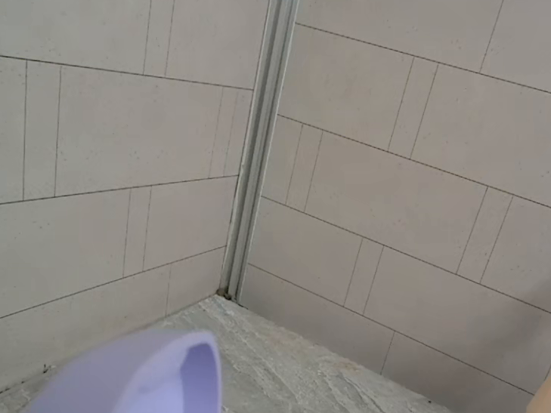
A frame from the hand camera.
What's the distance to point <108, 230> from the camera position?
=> 67.9 centimeters.
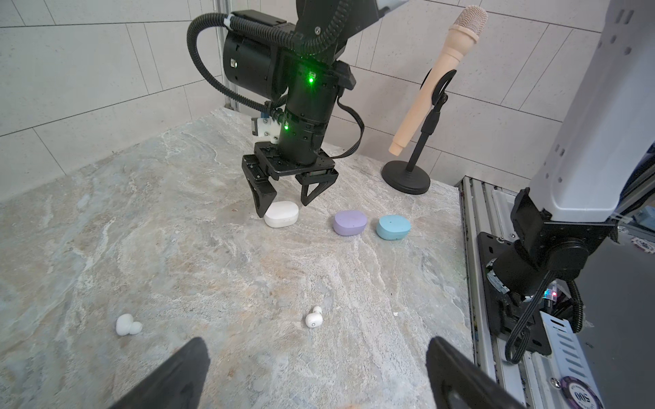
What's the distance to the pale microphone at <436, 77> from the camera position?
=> 39.9 centimeters.
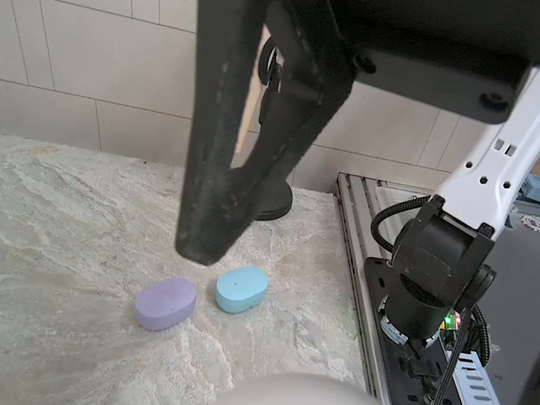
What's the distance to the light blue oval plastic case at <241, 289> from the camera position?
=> 40.4 centimeters.
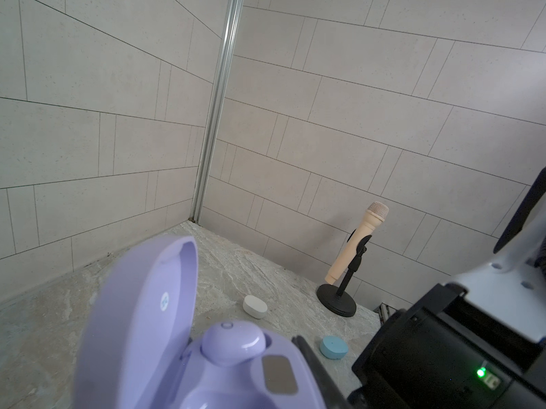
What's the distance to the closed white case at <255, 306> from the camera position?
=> 53.1 centimeters.
